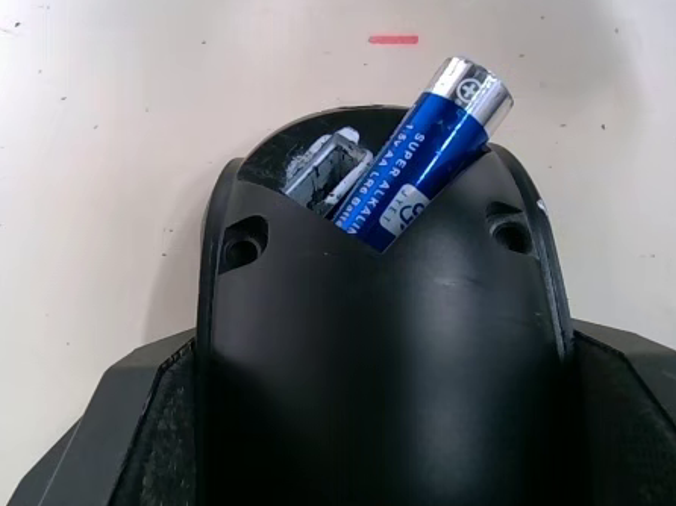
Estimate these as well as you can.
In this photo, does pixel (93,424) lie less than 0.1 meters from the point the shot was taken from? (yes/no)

yes

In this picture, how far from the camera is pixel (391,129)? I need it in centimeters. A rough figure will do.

10 centimeters

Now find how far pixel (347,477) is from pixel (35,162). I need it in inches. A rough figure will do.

4 inches

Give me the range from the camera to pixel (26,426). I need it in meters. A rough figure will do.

0.11 meters

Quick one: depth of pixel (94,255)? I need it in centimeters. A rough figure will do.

12 centimeters

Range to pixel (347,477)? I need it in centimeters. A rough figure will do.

8 centimeters

